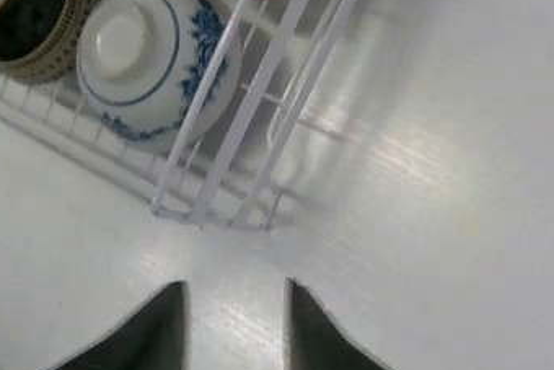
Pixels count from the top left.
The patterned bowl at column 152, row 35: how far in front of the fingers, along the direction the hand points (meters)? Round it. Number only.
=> 0.25
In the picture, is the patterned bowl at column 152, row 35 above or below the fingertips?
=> above
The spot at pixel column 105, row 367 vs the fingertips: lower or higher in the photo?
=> lower
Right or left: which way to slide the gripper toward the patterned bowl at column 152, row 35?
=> left
